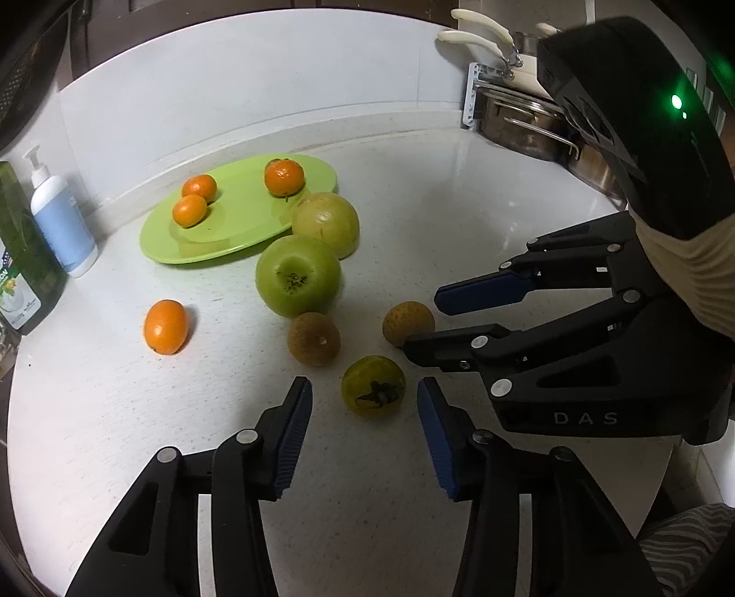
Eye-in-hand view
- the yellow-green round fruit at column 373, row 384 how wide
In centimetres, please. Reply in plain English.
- Edge to edge, the yellow-green round fruit at column 373, row 384 spans 2.9 centimeters.
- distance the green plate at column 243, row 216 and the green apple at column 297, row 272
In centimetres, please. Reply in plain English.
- The distance of the green plate at column 243, row 216 from the green apple at column 297, row 272 is about 15.3 centimeters.
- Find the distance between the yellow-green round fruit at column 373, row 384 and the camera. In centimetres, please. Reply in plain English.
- Looking through the camera, the yellow-green round fruit at column 373, row 384 is about 11.9 centimeters away.
